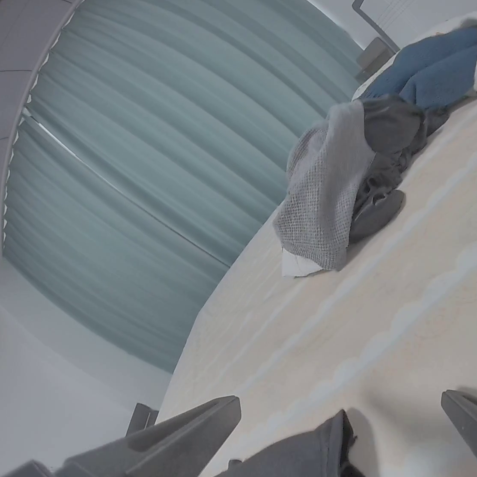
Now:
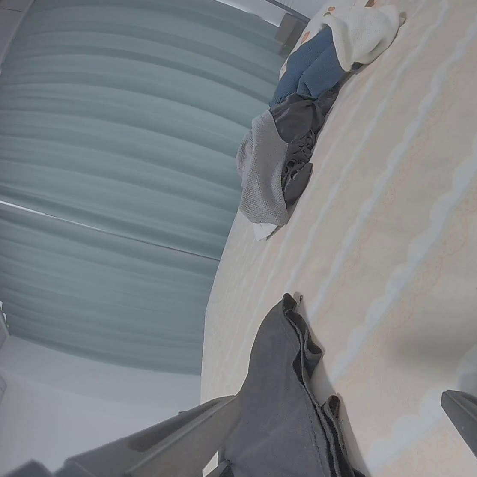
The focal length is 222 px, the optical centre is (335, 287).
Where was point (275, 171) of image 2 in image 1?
[349, 185]
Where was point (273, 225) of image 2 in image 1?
[316, 266]
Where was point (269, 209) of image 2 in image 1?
[322, 240]
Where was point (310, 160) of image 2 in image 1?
[400, 187]
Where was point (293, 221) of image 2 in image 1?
[355, 273]
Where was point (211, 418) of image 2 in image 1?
on the gripper
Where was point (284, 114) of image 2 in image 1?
[380, 112]
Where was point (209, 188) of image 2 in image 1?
[243, 189]
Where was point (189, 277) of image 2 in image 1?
[193, 272]
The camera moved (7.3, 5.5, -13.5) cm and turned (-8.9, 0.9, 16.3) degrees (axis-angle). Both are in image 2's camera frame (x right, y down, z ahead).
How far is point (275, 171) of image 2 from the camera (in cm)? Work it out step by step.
In image 1: (349, 185)
Lens distortion: too large to triangulate
Depth by eye ~ 32.7 cm
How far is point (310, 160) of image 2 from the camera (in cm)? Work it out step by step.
In image 1: (400, 187)
Lens distortion: too large to triangulate
Depth by eye ~ 35.3 cm
